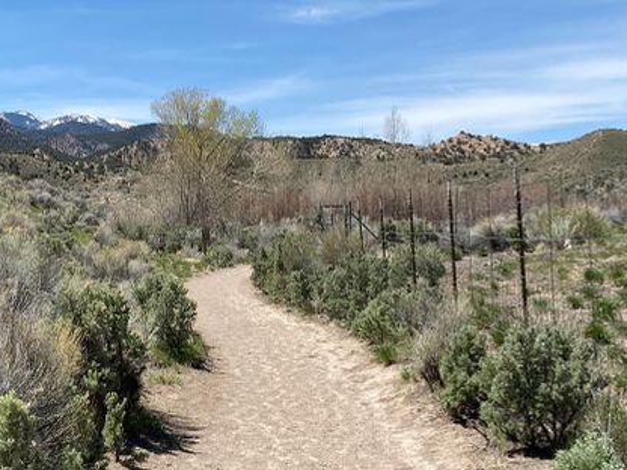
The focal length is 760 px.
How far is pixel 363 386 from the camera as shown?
9638mm

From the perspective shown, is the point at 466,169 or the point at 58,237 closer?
the point at 58,237

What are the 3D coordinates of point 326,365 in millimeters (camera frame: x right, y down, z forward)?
(139, 1838, 10906)

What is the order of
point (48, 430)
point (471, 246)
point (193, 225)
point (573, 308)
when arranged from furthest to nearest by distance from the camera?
1. point (193, 225)
2. point (471, 246)
3. point (573, 308)
4. point (48, 430)

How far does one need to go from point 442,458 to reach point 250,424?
2.03 metres

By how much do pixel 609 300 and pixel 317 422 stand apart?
544 cm

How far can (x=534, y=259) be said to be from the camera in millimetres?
18907

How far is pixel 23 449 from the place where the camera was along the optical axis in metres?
3.32

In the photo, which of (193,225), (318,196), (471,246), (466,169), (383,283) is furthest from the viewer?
(466,169)

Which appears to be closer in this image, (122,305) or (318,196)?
(122,305)

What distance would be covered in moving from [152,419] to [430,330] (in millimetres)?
3688

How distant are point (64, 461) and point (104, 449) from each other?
1786 millimetres

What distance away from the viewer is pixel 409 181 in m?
37.7

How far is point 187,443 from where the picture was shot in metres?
7.02

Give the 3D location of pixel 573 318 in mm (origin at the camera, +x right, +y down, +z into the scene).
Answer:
(3244, 1074, 10527)

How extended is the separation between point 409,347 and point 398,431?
216 centimetres

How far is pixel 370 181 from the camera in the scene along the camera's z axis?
4164 cm

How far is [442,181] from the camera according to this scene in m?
39.0

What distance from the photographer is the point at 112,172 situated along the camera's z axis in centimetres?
6284

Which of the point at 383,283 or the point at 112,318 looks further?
the point at 383,283

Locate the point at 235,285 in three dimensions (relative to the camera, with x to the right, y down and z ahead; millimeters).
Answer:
(-2113, 1353, 20259)

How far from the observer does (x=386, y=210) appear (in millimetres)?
38016

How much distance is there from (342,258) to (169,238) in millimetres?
15172
